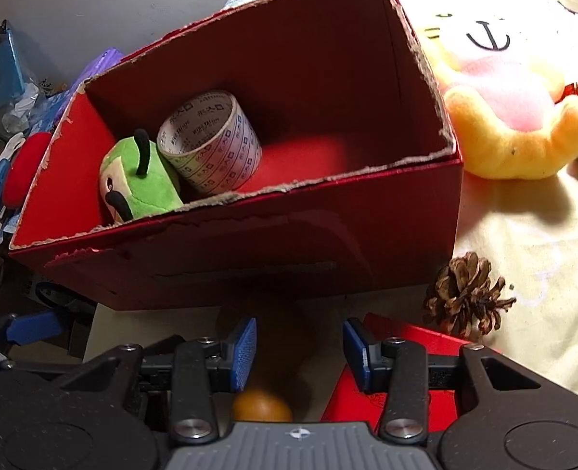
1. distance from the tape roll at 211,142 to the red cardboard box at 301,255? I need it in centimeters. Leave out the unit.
12.8
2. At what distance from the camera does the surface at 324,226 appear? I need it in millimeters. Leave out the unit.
158
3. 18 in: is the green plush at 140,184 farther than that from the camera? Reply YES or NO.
NO
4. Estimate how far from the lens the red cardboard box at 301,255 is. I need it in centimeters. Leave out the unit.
18.7
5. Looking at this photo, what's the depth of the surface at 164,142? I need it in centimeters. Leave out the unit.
29.8
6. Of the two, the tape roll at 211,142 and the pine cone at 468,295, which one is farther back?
tape roll
